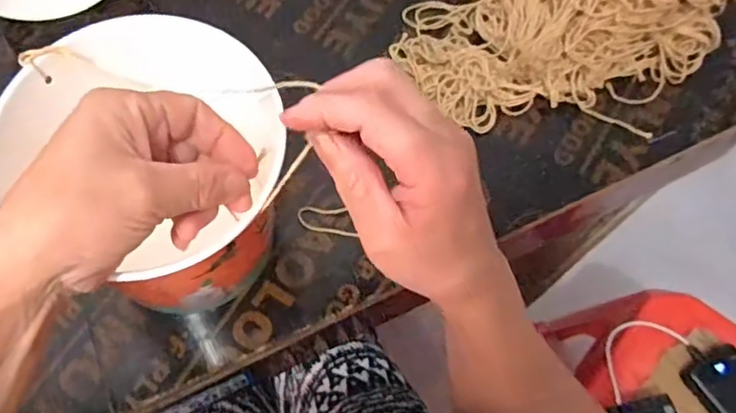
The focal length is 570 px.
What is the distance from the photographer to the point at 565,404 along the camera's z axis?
0.356 metres

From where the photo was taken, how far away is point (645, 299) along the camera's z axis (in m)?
0.811

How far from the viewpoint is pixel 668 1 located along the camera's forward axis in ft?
1.582

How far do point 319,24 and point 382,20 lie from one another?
0.055 metres

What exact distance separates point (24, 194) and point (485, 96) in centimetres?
36.6

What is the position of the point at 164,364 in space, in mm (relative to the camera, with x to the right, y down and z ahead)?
(-145, 112, 385)

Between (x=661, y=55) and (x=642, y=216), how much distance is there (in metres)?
1.272

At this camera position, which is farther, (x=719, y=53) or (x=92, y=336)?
(x=719, y=53)

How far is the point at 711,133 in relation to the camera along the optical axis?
1.630 ft

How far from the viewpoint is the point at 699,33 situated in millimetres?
499

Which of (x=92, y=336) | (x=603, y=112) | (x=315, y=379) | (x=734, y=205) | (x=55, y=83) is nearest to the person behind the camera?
(x=55, y=83)

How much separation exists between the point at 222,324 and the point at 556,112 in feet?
1.039

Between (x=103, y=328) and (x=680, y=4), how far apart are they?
506 mm

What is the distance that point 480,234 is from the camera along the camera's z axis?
0.926ft

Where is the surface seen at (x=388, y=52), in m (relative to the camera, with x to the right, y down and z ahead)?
(0.014, -0.131, 0.512)

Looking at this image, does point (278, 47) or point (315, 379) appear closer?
point (278, 47)

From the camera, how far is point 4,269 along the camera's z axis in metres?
0.216

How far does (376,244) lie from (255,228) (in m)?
0.165

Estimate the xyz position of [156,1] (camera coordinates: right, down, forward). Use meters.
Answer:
(-0.191, -0.182, 0.515)

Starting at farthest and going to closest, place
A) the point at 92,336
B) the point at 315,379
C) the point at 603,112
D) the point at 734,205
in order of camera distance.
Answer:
the point at 734,205 → the point at 315,379 → the point at 603,112 → the point at 92,336

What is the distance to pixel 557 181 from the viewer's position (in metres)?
0.477

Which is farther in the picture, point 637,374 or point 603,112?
point 637,374

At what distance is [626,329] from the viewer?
30.54 inches
